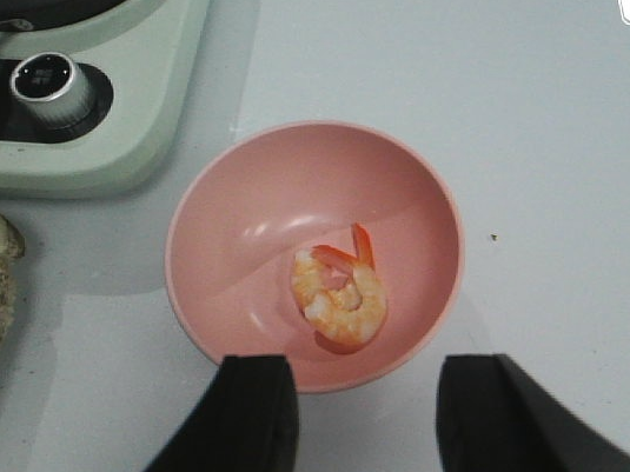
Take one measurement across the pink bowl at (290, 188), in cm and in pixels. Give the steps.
Actual size: about 13.4 cm
Opposite edges: (178, 207), (452, 299)
Size in pixels = sqrt((452 - 178)^2 + (299 - 207)^2) = 289 px
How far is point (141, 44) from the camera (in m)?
0.319
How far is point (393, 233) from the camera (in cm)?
31.2
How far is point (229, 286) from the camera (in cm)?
29.7
